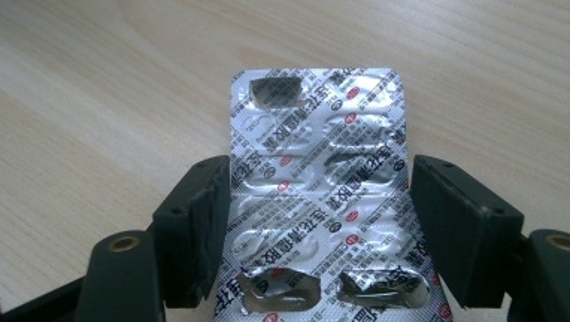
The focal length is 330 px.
[request] The silver foil blister pack at (x=318, y=125) and pixel (x=415, y=87): which is further from the camera?
[reply] Pixel (x=415, y=87) is further.
[request] How far off is the silver foil blister pack at (x=318, y=125) from pixel (x=203, y=133) (inches)?
[reply] 2.0 inches or so.
[request] How far are pixel (x=308, y=97) and pixel (x=187, y=210) from each other (inches)?
[reply] Estimated: 1.9 inches.
[request] Tell me how far it is between pixel (x=415, y=87) and pixel (x=243, y=2). In inches, please.
[reply] 3.3 inches or so.
[request] From this vantage point, how far off is pixel (x=308, y=97) (inches)?
[reply] It's roughly 3.6 inches from the lens.
[request] How far does pixel (x=203, y=133) lie from the point of view of this shot (inches)?
[reply] Estimated at 4.8 inches.
[request] Is pixel (x=187, y=210) nearer to the camera than pixel (x=36, y=140), or the other way round?
[reply] The nearer one is pixel (x=187, y=210).
[request] Estimate how far from the lens pixel (x=69, y=236) is. In inches, please.
[reply] I'd say 4.3 inches.
